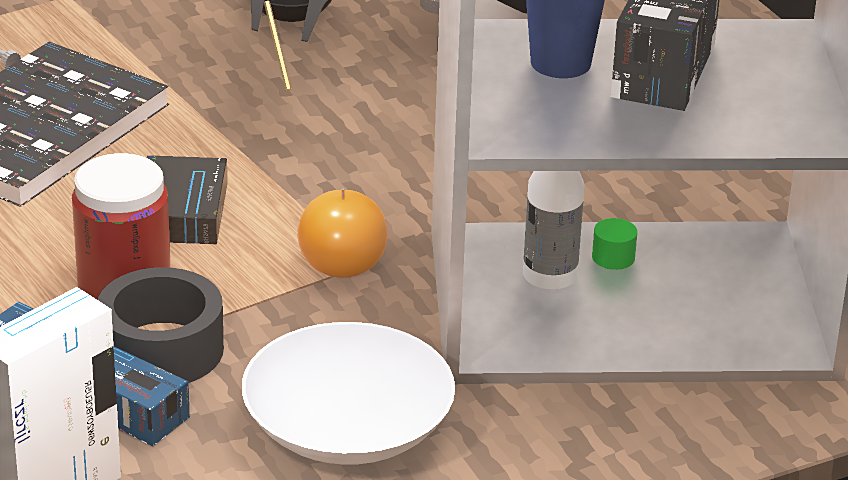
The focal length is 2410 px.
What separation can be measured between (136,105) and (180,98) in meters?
0.066

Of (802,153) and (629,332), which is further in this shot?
(629,332)

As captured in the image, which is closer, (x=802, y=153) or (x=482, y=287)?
(x=802, y=153)

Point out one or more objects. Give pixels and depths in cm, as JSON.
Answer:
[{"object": "bowl", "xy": [348, 391], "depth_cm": 197.5}, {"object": "book", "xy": [64, 116], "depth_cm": 228.1}]

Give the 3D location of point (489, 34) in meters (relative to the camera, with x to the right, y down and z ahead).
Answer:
(0.055, -0.174, 2.033)

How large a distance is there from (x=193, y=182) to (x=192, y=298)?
18.5 cm

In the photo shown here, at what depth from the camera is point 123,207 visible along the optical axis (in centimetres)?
200.3

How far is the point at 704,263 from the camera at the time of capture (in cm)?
213.0

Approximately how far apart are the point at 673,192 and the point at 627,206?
51 mm

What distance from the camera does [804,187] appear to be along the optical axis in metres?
2.113

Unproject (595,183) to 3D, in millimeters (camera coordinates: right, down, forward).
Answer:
(161, -53, 2253)

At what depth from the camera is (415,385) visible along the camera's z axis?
6.441ft

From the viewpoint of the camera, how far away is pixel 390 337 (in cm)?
198.2

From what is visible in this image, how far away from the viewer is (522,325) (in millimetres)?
2046

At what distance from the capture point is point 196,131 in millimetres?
2306

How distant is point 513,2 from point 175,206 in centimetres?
41.4

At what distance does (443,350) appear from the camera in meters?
2.014
